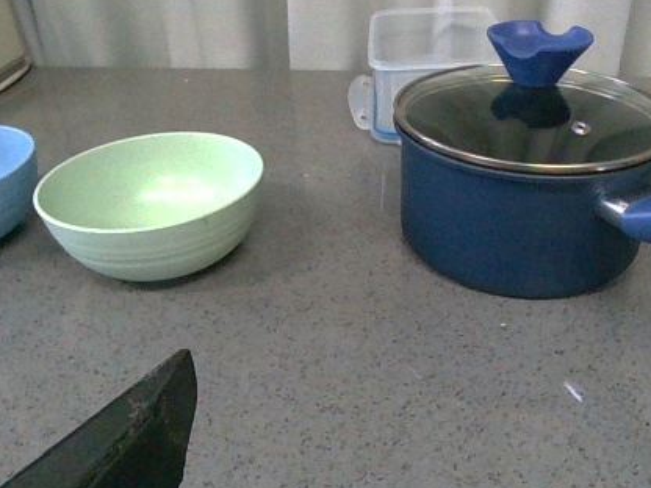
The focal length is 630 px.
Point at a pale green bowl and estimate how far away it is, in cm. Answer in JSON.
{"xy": [149, 205], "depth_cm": 43.0}
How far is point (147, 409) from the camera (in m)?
0.083
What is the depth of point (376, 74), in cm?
53.6
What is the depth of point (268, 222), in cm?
44.4
